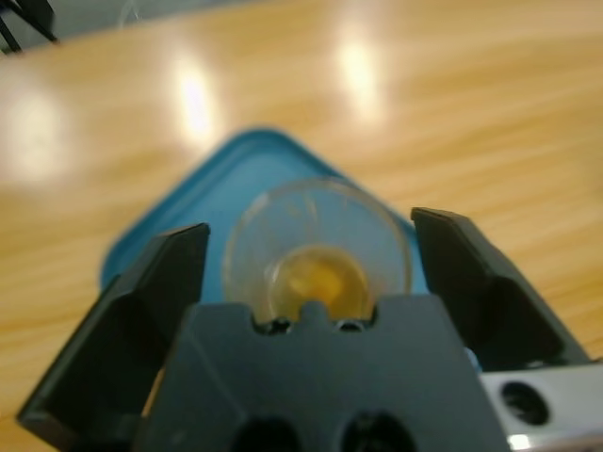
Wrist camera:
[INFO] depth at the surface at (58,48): 0.250 metres
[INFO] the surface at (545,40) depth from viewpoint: 0.246 metres
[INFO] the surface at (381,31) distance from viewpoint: 0.249 metres
